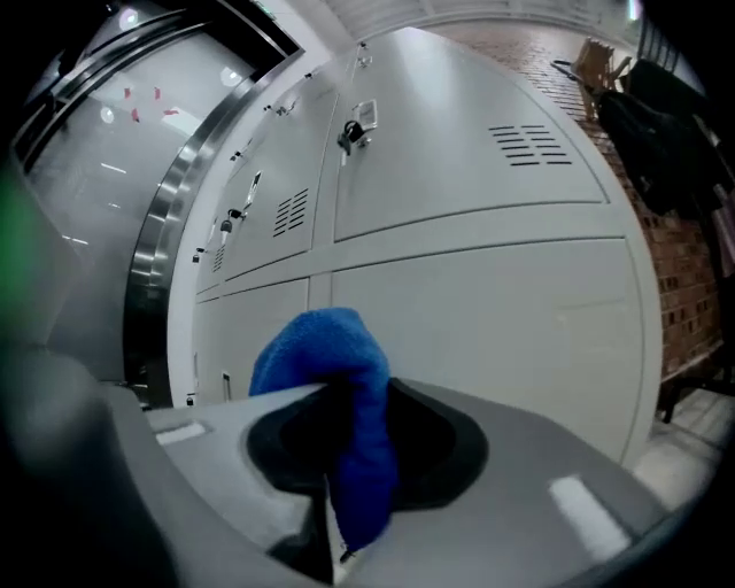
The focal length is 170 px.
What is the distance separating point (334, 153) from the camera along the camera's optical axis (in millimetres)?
213

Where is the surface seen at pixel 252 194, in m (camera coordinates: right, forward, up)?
(-0.274, 0.332, 0.228)

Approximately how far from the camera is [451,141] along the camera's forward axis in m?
0.13

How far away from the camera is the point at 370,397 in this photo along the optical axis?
0.301 feet

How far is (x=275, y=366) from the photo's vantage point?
0.277 ft

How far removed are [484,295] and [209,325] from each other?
1.701 feet

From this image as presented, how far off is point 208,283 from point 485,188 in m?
0.60

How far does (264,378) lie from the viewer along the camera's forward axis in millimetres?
82

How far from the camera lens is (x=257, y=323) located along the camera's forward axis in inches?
8.46

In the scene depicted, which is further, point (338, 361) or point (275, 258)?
point (275, 258)

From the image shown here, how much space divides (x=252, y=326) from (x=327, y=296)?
5.85 inches

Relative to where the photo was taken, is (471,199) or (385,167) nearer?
(471,199)

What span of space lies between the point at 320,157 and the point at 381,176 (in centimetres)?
13.8

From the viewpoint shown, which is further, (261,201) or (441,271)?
(261,201)

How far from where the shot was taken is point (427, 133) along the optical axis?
0.15 meters

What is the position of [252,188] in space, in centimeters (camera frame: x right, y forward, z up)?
(-28.7, 34.3, 25.3)

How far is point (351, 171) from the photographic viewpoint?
186 mm
